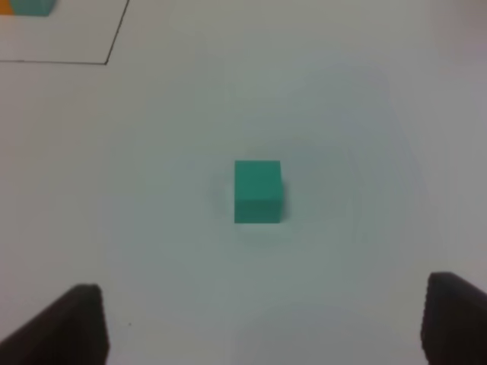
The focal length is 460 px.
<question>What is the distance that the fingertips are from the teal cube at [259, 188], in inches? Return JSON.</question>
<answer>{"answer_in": 11}</answer>
